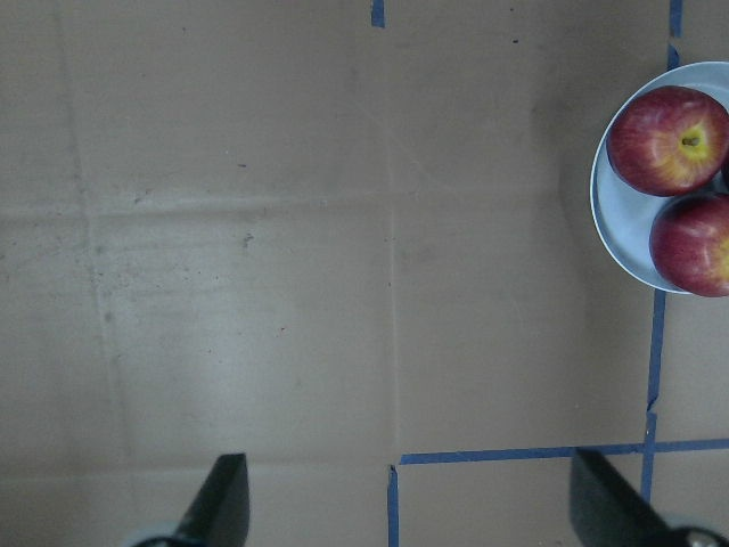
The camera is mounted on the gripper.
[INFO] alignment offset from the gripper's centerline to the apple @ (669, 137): right by 19.6 cm / up by 13.1 cm
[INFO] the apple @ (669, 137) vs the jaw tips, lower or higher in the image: higher
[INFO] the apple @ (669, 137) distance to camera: 36.5 cm
